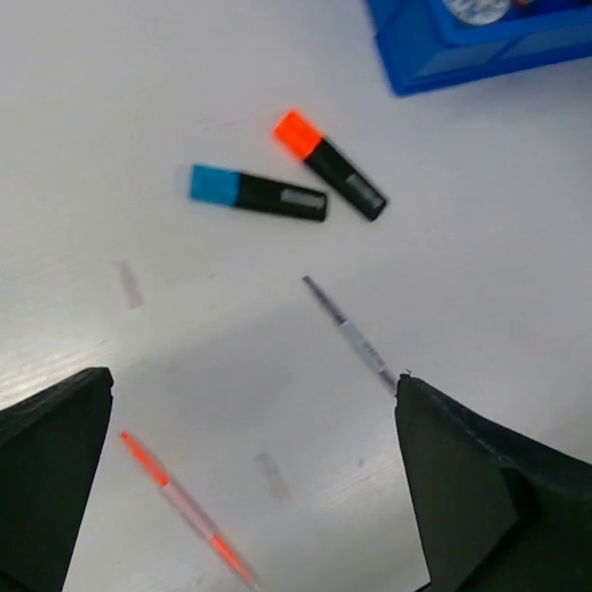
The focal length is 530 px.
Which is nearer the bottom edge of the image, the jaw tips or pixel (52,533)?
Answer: Pixel (52,533).
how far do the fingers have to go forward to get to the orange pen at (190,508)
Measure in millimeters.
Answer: Approx. 49 millimeters.
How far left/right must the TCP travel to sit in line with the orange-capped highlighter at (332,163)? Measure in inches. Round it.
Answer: 2 inches right.
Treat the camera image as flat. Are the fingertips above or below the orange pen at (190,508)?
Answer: Above.
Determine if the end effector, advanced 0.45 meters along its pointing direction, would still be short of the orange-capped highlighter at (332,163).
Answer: No.
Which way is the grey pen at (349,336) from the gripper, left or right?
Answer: Right.
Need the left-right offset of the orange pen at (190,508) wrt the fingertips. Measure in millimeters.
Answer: 50 millimeters left.
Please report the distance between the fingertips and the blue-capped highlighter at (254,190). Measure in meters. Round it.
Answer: Approx. 0.26 meters.
